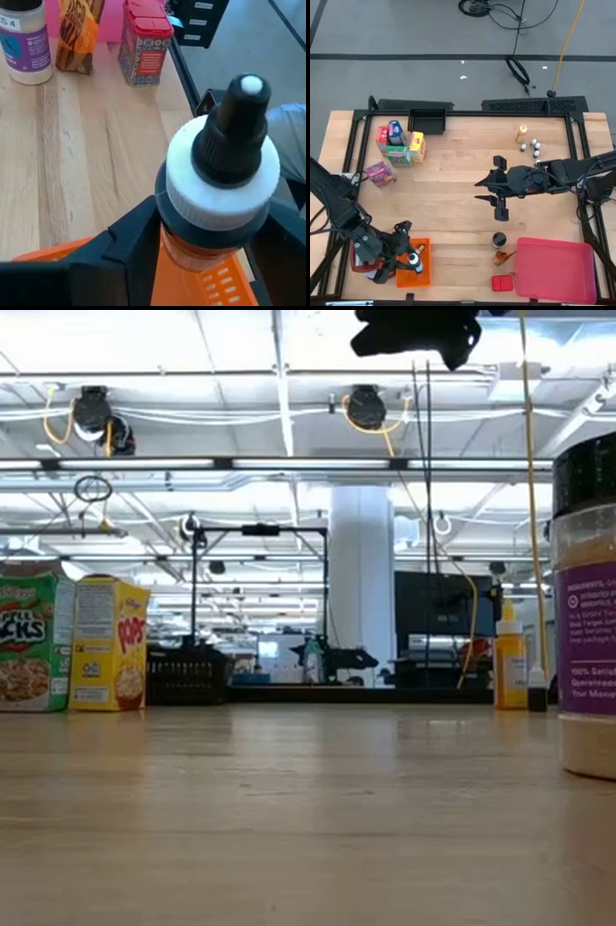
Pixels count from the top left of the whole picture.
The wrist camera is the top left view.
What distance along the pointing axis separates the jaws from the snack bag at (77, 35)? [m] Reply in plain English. Ignoring sideways offset, the snack bag at (77, 35) is ahead of the fingertips along the gripper's axis by 0.231 m.
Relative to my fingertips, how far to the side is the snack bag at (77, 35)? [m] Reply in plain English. Measured left/right from the fingertips, the snack bag at (77, 35) sits 0.121 m left.
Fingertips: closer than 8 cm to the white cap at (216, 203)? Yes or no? Yes.
